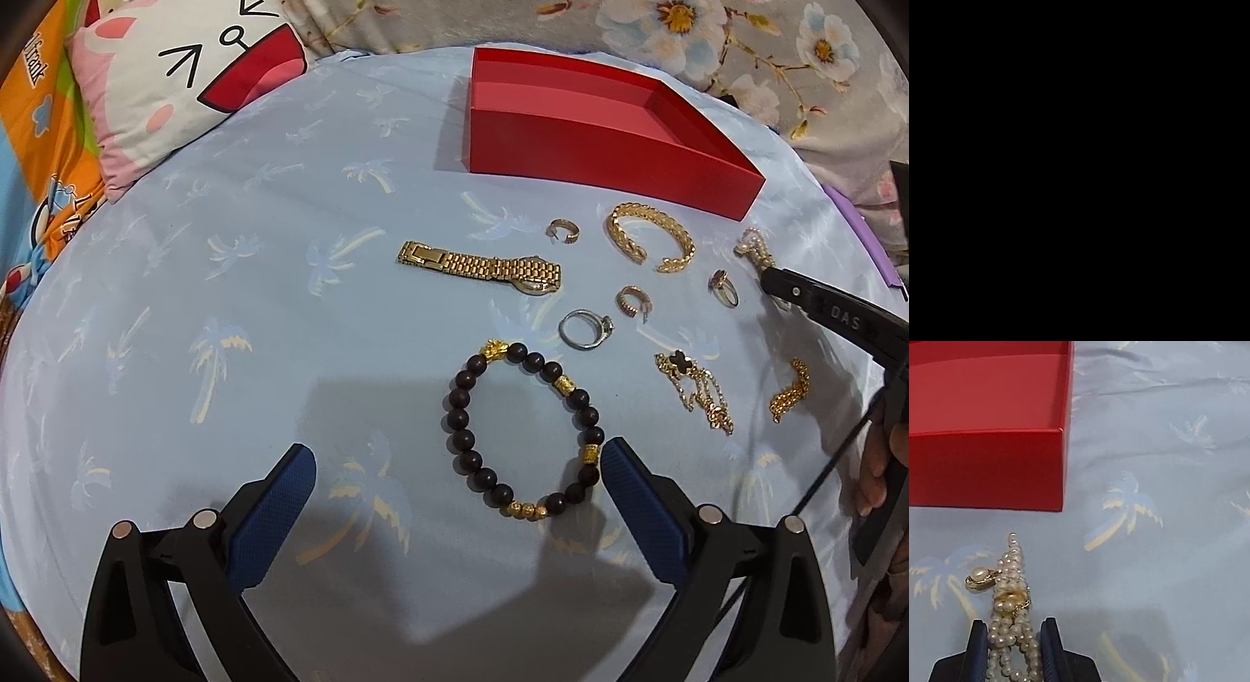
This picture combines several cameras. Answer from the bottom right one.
Estimate depth: pixel x=1001, y=573. [centimetres] Just the number.
Answer: 13.8
Which is nearest the camera out of the red box at x=928, y=480 and pixel x=1229, y=423?
Answer: red box at x=928, y=480
Pixel x=941, y=361 — depth? [centimetres] Just the number.
Answer: 32.9
Pixel x=1099, y=405 is further than pixel x=1138, y=678 by how much? [centimetres] Just the number.
Answer: 13.8
how far between the red box at x=928, y=480 and pixel x=1001, y=573
[centimetres] Just the number.
Answer: 6.4
For this photo, is pixel x=1155, y=520 or pixel x=1096, y=618 closer to the camera?
Answer: pixel x=1096, y=618
